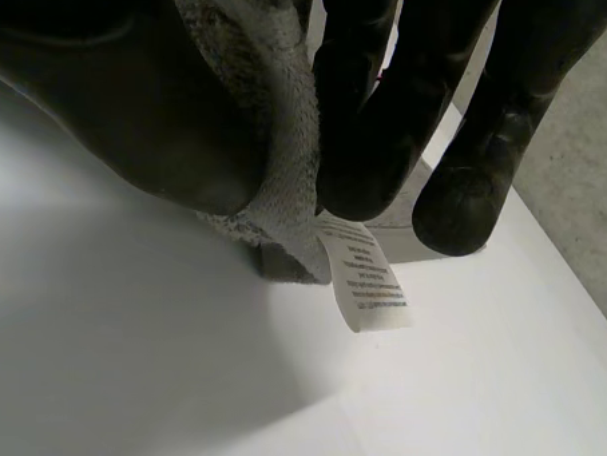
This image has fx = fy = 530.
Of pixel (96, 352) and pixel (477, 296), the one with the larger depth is pixel (477, 296).
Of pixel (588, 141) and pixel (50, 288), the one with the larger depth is pixel (588, 141).
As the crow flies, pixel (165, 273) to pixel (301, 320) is 6.1 centimetres.
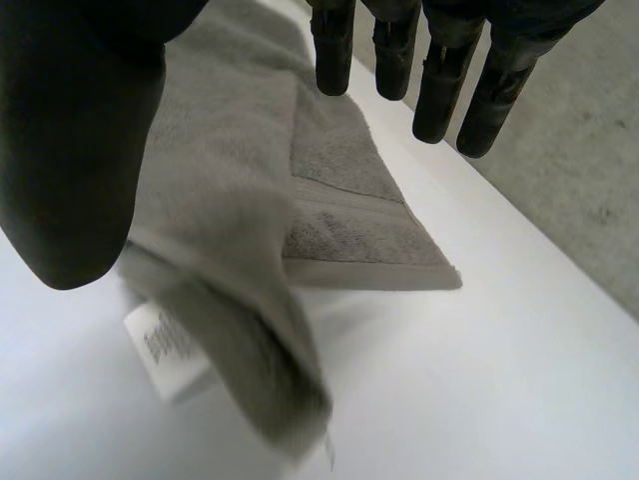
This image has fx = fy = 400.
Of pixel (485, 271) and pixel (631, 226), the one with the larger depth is pixel (631, 226).
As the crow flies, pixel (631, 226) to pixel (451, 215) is 26.8 centimetres.
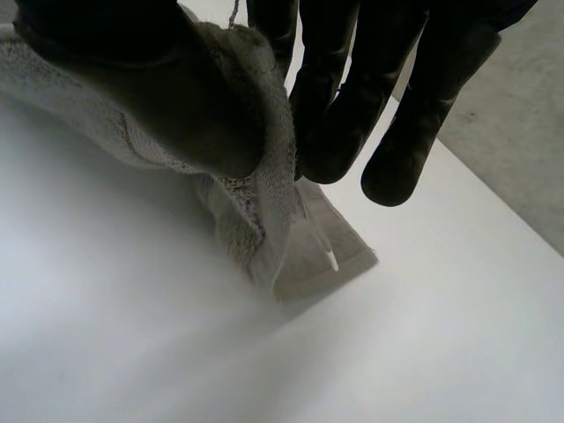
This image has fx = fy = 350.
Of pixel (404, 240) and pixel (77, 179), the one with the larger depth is pixel (404, 240).
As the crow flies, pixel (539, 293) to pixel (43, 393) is 60.9 centimetres.
